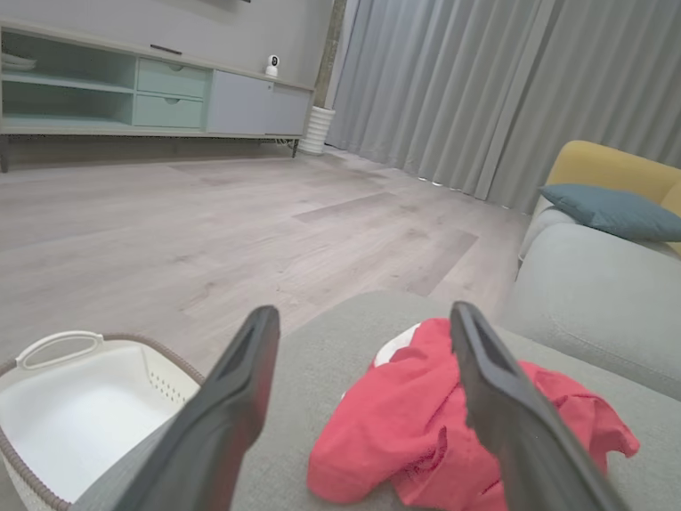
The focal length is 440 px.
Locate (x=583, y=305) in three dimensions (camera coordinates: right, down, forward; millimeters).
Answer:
(432, 89, 746)

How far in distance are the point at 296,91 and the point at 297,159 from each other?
0.480 meters

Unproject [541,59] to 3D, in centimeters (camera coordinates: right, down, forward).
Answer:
(156.4, -152.8, 336.2)

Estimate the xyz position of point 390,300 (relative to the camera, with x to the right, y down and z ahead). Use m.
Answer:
(0.065, 0.059, 0.560)

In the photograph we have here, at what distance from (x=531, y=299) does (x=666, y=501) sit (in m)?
0.569

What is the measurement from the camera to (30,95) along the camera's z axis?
5.674ft

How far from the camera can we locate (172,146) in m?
2.600

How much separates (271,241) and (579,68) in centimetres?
297.5

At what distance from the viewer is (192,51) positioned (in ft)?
8.336

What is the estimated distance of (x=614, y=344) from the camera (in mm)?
652

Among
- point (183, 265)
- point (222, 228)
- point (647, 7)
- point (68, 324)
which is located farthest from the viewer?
point (647, 7)

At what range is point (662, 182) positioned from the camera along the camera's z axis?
2.417m

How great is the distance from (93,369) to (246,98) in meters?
2.151

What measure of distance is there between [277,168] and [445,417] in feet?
8.485

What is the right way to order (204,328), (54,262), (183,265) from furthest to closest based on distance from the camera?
(183,265) → (54,262) → (204,328)

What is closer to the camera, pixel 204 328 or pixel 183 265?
pixel 204 328

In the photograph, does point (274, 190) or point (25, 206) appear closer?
point (25, 206)

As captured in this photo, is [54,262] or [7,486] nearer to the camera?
[7,486]

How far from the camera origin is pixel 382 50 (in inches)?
152.41

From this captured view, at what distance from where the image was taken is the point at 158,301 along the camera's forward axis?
106.0 cm

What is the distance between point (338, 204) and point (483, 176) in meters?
1.863

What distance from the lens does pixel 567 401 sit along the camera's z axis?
28.2 cm

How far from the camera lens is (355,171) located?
3.404 meters
